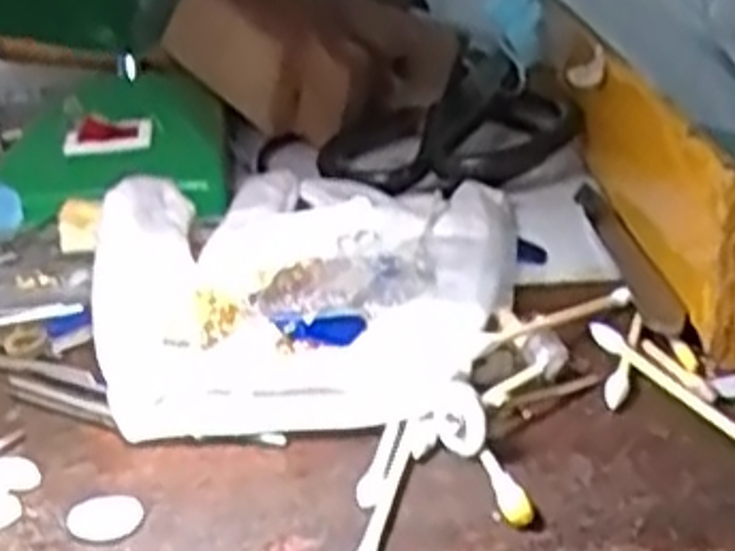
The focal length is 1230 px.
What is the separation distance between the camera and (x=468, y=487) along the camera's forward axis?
0.256 m

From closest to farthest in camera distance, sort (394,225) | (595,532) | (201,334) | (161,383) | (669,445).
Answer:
(595,532)
(669,445)
(161,383)
(201,334)
(394,225)

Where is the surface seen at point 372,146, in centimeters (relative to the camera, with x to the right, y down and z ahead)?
(0.2, -5.2, 49.8)

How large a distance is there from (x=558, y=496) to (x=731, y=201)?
0.245 ft

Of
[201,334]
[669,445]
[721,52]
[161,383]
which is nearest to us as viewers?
[669,445]

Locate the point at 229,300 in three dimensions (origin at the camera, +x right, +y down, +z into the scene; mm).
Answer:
(-38, 7, 342)

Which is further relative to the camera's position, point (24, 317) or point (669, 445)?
point (24, 317)

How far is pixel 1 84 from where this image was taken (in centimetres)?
54.9

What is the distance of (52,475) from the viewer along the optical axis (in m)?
0.269

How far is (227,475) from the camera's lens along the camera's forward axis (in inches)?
10.46

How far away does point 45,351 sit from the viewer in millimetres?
327

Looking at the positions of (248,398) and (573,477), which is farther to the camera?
(248,398)

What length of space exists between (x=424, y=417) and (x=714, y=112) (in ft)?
0.522

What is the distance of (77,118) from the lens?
45.4 centimetres

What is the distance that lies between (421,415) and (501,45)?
30.3 cm

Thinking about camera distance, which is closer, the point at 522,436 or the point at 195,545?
the point at 195,545

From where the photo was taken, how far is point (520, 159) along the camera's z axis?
16.70 inches

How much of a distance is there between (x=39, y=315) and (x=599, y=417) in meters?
0.164

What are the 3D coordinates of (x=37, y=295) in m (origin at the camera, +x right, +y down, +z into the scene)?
(-0.097, 0.006, 0.356)

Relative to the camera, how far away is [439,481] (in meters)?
0.258

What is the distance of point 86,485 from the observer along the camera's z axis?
0.262m

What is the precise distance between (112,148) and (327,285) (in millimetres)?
141

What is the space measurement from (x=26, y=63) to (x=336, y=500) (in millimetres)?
362
